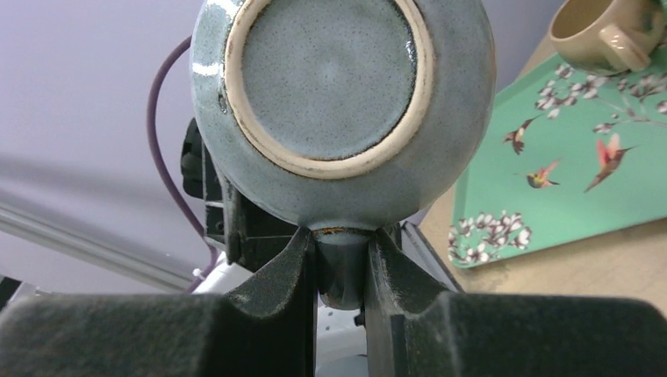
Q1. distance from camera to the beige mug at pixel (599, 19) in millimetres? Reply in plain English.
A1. 382 millimetres or so.

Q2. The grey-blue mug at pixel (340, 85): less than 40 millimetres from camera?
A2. No.

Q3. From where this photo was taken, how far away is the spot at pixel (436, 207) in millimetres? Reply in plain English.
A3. 684 millimetres from the camera.

